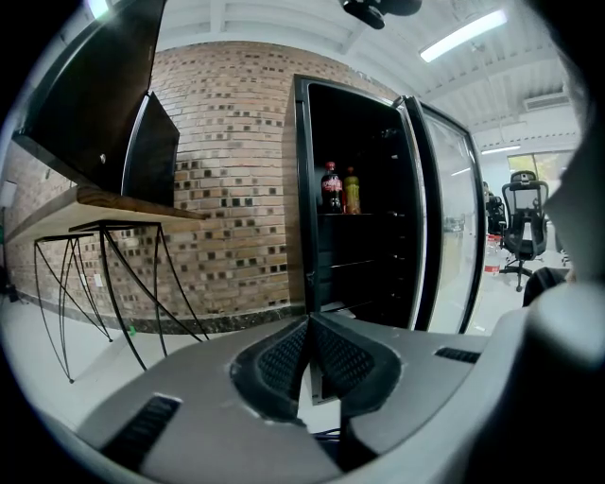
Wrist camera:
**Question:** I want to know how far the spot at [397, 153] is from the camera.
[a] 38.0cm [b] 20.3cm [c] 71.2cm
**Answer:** a

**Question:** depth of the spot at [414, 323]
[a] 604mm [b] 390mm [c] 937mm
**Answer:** b

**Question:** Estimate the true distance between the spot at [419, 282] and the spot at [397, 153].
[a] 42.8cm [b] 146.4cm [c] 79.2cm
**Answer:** a

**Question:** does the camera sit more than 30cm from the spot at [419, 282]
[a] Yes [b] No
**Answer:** a

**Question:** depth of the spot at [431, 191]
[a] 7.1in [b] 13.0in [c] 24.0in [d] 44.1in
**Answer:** b

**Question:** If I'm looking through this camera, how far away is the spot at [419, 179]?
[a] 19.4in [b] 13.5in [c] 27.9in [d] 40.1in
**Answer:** b

